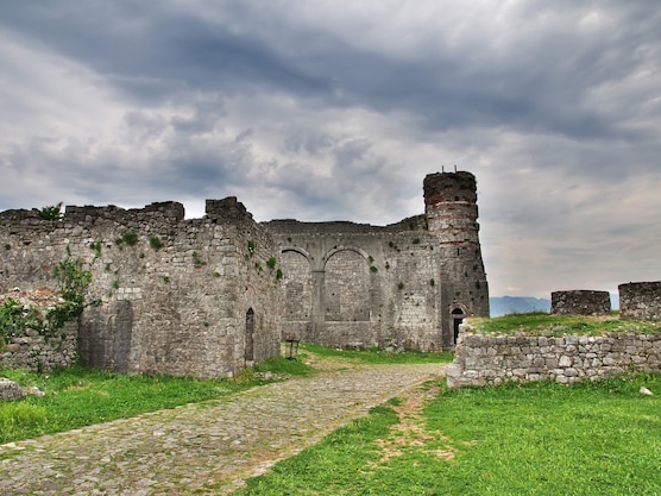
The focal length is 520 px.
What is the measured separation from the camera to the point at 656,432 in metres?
7.55

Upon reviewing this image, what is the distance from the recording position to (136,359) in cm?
1477

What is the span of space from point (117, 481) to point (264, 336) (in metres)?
11.8

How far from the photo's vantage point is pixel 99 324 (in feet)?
50.0

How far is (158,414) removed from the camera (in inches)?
404

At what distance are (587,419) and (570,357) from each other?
352 centimetres

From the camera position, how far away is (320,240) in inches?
1297

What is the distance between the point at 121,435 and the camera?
842cm

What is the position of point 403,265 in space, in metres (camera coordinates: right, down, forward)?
(4.55, 1.11, 32.10)

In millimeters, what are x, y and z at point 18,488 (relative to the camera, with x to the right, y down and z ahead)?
(-3537, 2724, 5917)

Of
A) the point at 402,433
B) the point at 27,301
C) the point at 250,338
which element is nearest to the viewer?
the point at 402,433

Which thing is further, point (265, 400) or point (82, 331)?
point (82, 331)

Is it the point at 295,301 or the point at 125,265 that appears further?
the point at 295,301

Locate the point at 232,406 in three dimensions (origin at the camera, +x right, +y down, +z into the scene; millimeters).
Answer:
(-2125, 3432, 11257)

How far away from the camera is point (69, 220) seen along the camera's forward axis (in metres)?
16.2

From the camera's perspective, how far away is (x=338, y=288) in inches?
1292

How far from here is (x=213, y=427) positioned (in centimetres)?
915

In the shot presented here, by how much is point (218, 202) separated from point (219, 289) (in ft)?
8.45

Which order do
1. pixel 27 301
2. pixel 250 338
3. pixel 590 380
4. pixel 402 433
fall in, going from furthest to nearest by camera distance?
pixel 250 338 → pixel 27 301 → pixel 590 380 → pixel 402 433

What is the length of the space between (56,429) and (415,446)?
5.86 m

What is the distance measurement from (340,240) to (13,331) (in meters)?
21.8

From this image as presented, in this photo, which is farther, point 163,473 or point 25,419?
point 25,419

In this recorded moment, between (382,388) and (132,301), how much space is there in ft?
25.2
